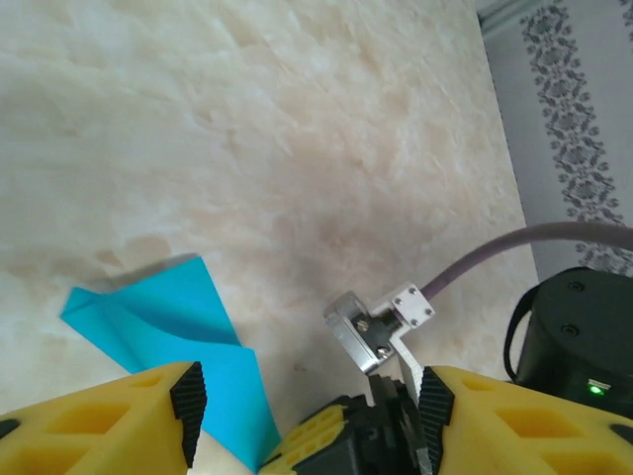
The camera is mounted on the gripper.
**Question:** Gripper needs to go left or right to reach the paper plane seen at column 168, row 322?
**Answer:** Left.

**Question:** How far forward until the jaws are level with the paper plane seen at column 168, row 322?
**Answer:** 4.2 in.

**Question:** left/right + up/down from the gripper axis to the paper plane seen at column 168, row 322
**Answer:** 3.2 in left; 2.6 in down.

